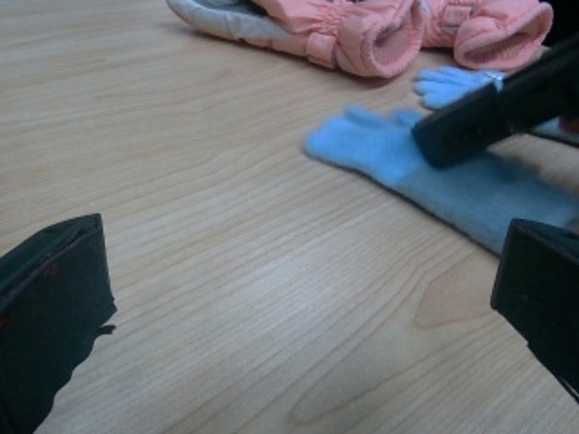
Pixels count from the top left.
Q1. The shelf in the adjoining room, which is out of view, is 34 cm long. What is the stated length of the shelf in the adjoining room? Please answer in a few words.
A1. 34 cm

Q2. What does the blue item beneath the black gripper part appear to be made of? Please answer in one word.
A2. Fabric

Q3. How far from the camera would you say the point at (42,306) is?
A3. 62 millimetres.

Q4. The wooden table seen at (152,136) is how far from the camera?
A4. 219 millimetres.

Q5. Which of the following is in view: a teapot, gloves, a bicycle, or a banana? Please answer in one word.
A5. Gloves

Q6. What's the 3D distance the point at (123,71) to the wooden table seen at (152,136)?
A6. 94 millimetres.

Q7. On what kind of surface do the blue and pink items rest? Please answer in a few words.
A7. A light wood-grain tabletop

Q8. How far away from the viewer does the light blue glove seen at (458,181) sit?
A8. 196 millimetres.

